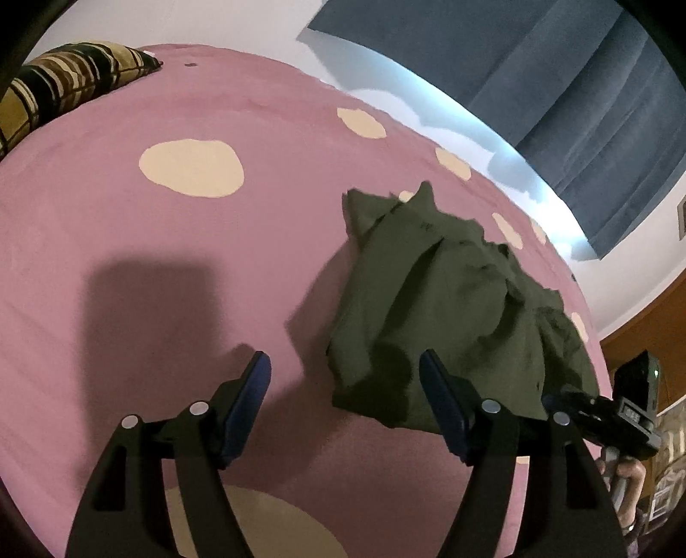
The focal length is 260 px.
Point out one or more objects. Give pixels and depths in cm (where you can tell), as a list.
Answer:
- small olive-green garment (450, 301): 18.4 cm
- blue curtain (558, 86)
- striped pillow (64, 86)
- pink bed cover (172, 258): 13.2 cm

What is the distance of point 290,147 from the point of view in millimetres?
263

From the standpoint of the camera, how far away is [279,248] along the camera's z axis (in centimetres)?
17.6

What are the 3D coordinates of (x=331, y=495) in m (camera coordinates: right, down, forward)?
(-0.008, 0.108, 0.102)

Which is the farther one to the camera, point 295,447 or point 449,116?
point 449,116

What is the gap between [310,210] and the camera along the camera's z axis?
0.216 meters

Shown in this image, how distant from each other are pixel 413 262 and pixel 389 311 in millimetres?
51

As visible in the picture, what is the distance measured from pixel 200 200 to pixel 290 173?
9.8 centimetres

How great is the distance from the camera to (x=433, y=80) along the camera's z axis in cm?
50.8

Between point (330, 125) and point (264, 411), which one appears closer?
point (264, 411)

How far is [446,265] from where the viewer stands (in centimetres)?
20.1

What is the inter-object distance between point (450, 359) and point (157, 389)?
0.169 metres

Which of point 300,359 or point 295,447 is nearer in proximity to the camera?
point 295,447

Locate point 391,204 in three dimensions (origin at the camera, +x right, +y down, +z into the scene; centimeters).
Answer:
(4.6, -8.3, 26.4)

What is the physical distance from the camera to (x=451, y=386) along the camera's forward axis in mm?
83

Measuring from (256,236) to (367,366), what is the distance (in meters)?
0.112

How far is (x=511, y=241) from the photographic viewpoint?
474mm

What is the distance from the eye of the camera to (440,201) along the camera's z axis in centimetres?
37.5
